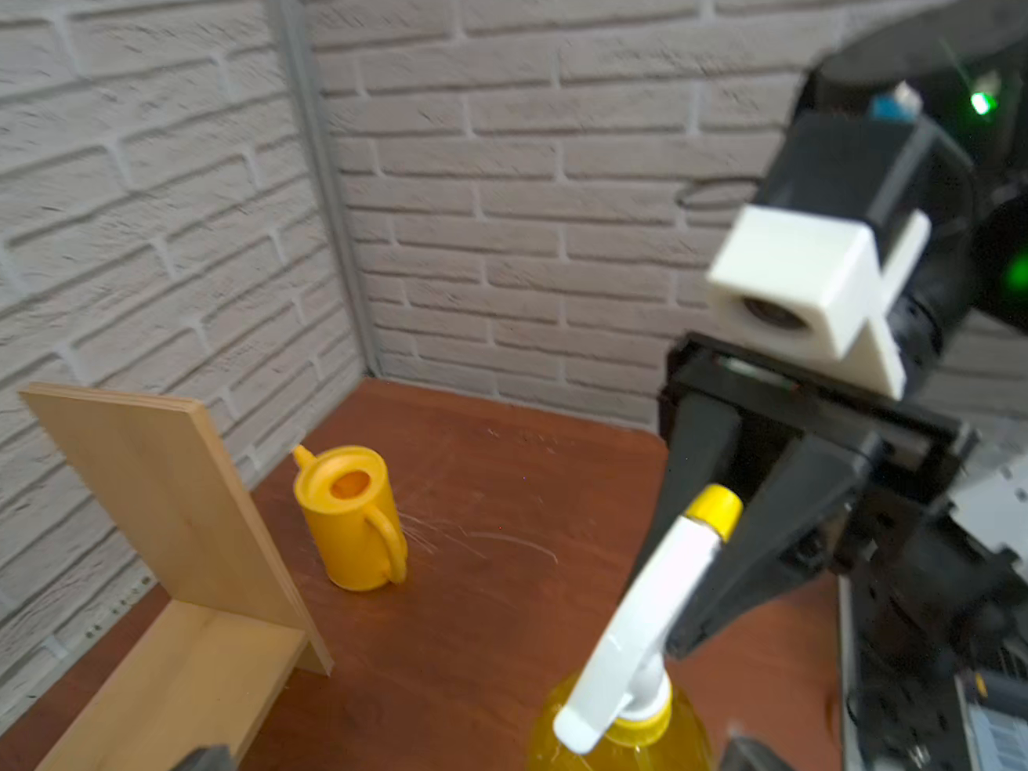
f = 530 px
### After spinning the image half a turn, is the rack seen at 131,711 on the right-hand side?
yes

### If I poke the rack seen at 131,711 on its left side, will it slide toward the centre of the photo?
yes

